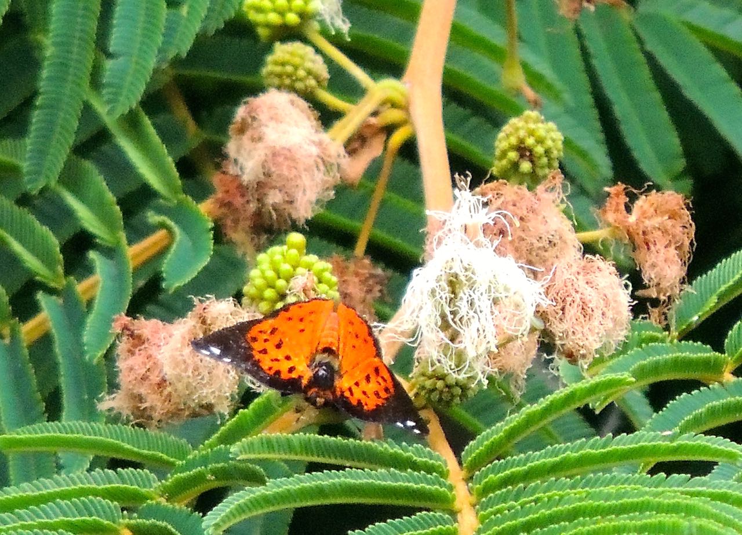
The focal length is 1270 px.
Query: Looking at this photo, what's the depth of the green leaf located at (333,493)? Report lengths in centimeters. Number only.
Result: 14.3
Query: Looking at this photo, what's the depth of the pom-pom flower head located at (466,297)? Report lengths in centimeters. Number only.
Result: 15.7
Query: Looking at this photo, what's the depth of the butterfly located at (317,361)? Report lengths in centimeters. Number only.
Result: 15.8
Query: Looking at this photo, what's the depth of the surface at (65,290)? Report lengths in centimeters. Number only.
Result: 18.3
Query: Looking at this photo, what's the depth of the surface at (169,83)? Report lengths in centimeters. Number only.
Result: 20.7
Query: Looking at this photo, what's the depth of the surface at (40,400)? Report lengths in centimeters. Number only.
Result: 17.6
